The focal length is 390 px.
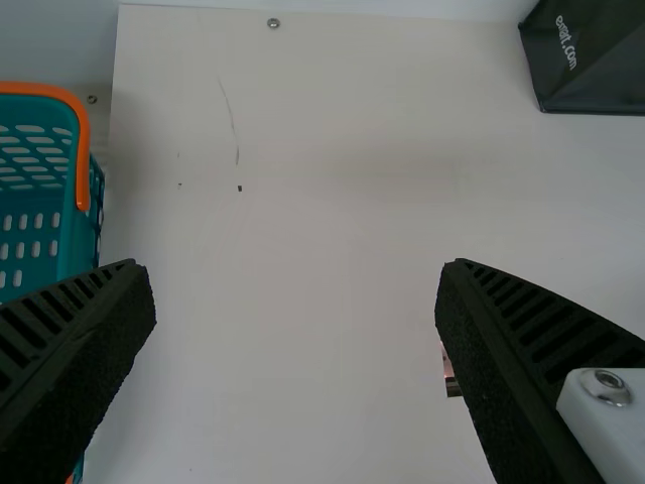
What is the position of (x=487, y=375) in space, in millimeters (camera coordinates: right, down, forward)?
(34, 29, 81)

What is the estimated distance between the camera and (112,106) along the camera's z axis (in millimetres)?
401

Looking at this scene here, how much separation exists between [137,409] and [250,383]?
0.095 meters

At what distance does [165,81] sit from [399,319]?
1.134 ft

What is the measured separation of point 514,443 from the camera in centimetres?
7.0

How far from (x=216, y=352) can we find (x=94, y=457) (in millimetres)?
122

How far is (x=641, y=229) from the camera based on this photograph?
0.439 metres

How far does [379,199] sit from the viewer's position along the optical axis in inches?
16.12

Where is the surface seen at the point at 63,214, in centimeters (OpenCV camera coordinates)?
(-20.1, -1.7, 30.3)

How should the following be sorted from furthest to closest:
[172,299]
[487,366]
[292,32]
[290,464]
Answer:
[292,32]
[172,299]
[290,464]
[487,366]

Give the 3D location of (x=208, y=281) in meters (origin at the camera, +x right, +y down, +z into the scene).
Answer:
(-0.106, 0.043, 0.364)

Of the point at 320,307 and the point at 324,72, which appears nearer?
the point at 320,307

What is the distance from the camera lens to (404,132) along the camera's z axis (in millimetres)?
436

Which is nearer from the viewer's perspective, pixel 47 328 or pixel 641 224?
pixel 47 328

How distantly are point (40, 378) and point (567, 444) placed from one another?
0.295 feet

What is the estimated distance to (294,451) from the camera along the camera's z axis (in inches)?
13.13

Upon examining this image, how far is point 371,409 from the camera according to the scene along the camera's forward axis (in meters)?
0.351

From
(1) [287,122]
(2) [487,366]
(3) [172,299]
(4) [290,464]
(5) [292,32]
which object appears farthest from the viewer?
(5) [292,32]

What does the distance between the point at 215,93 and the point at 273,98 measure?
0.062m

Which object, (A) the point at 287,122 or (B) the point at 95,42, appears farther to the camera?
(B) the point at 95,42

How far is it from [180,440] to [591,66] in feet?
1.710

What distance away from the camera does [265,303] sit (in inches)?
14.39

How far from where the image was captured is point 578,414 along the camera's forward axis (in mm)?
61
